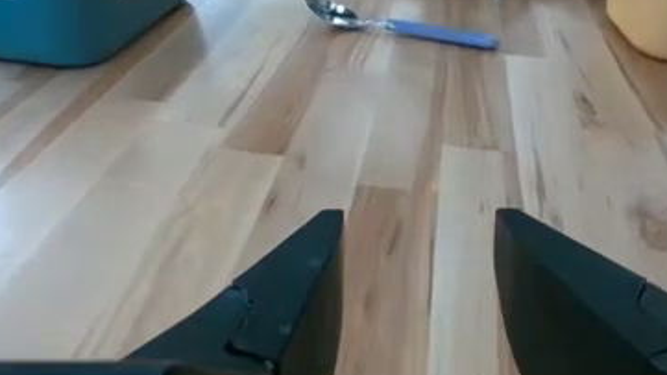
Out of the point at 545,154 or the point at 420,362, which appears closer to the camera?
the point at 420,362

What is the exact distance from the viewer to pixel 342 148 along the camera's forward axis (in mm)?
353

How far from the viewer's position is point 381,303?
0.26 meters

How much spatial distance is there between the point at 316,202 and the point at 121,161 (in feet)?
0.38

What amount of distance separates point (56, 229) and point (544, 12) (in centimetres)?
45.2

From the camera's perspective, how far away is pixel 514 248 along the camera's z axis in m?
0.09

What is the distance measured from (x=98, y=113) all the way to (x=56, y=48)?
0.07 meters

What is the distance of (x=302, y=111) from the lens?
386mm

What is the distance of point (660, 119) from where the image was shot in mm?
385

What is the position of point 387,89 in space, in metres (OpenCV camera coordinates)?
(0.038, -0.068, 0.411)

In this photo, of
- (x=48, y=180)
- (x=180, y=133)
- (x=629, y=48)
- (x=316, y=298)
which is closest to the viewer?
(x=316, y=298)

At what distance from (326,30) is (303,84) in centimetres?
9.9

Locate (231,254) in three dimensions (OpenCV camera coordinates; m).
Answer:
(-0.046, 0.030, 0.282)

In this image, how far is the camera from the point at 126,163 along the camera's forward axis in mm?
339

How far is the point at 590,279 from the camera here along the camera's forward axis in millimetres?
76

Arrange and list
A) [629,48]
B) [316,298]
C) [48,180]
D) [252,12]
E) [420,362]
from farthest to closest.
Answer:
[252,12] → [629,48] → [48,180] → [420,362] → [316,298]

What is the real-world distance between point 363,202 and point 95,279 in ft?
0.43

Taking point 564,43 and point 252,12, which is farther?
point 252,12

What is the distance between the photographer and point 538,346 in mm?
86

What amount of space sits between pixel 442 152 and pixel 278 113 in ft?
0.36

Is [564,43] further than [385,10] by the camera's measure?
No

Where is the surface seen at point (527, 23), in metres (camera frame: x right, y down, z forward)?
(0.173, -0.147, 0.515)

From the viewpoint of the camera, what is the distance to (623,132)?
37.1 centimetres
